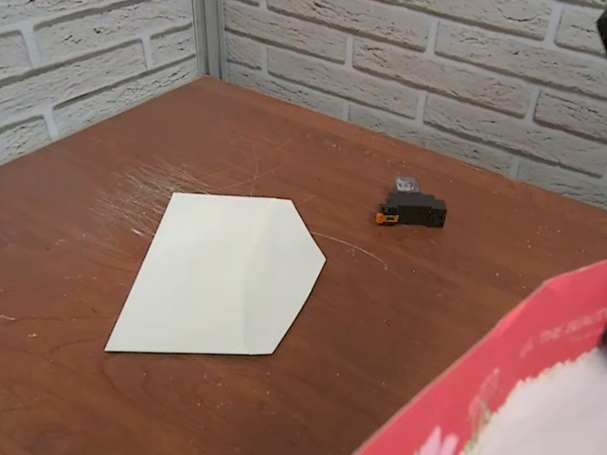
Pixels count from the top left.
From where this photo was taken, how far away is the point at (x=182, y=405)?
About 40.1 cm from the camera.
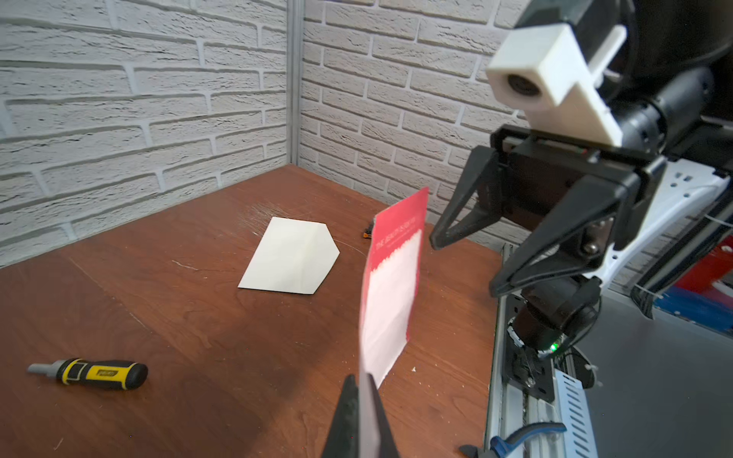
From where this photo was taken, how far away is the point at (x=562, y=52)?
About 11.3 cm from the camera.
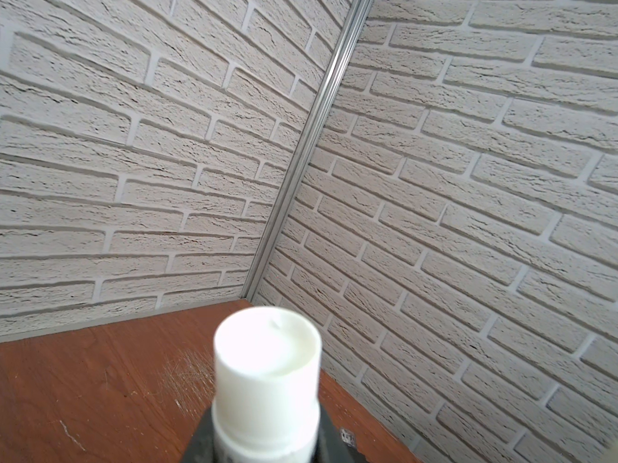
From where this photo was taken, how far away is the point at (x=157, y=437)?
About 39.4 cm from the camera.
